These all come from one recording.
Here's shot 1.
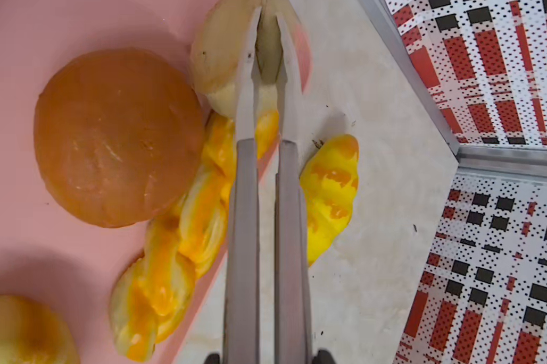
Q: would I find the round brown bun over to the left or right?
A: left
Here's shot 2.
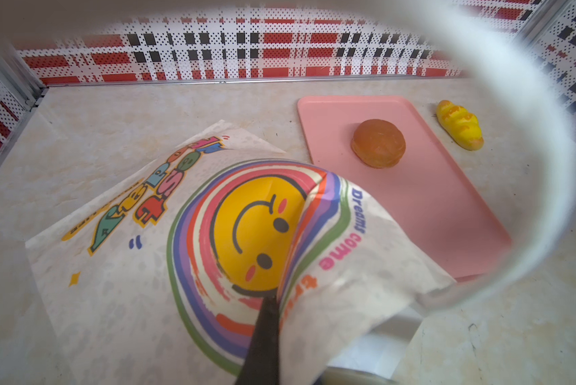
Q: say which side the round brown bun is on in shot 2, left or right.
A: right
